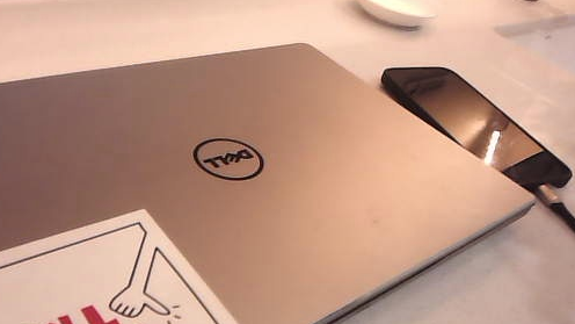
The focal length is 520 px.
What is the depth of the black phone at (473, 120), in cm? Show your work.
Actual span ≈ 17.1 cm
Edge pixels: (397, 67), (565, 184)
Span in the image = √((565 - 397)² + (184 - 67)²) = 205 px
Distance from the camera = focal length · actual span / span in the image = 520 · 17.1 / 205 = 43.4 cm
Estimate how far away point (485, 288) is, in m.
0.295
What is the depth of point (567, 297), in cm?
30.3
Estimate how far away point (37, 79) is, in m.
0.317
